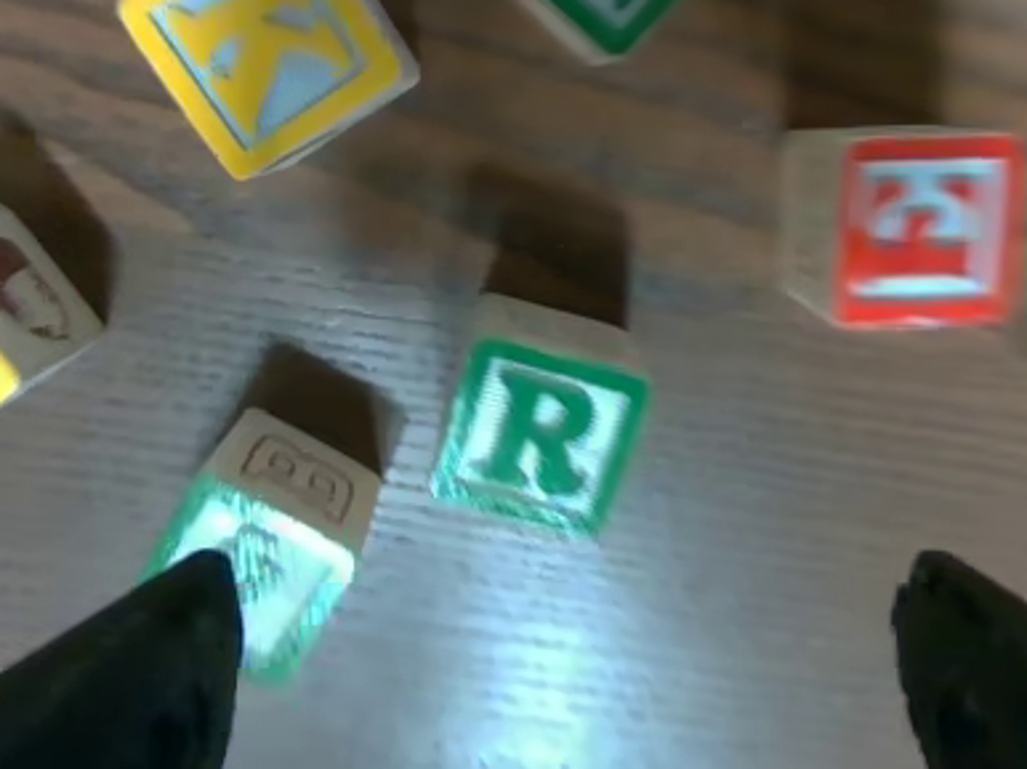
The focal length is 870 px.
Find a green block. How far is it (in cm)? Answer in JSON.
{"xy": [552, 392], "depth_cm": 13.7}
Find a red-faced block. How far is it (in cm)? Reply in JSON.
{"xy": [903, 198], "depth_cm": 13.4}
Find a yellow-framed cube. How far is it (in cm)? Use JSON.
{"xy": [256, 25], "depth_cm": 12.2}
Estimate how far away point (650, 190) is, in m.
0.162
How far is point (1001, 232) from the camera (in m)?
0.136
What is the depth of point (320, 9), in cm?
12.2
